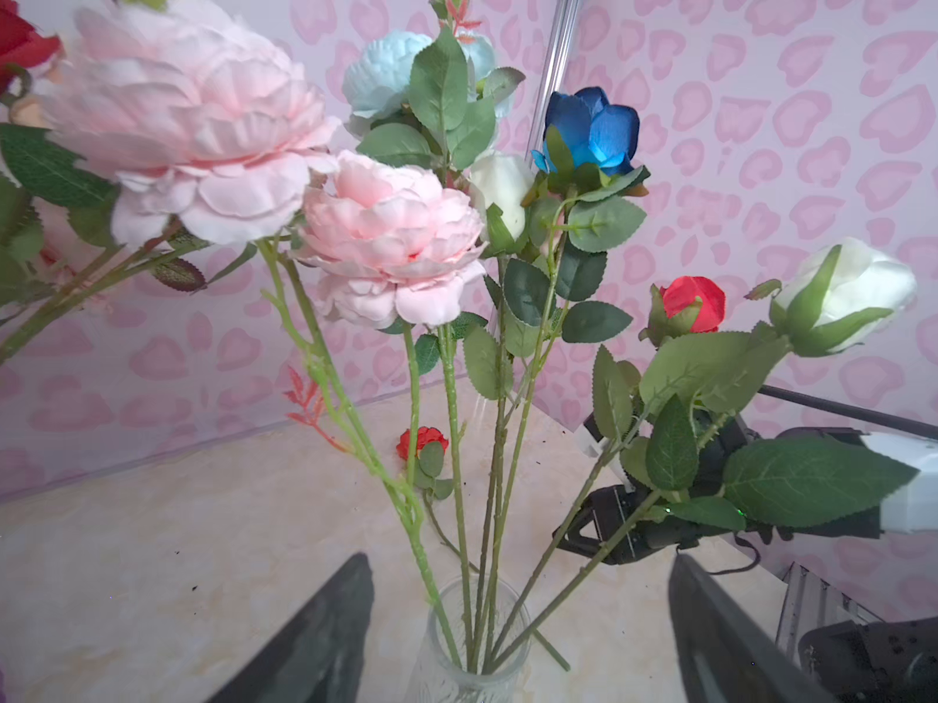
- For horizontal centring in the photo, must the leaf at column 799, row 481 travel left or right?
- Left.
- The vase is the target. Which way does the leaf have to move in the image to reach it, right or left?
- Left.
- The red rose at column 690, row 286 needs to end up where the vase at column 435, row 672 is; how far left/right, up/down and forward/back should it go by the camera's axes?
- Left by 191 mm, down by 228 mm, back by 91 mm.
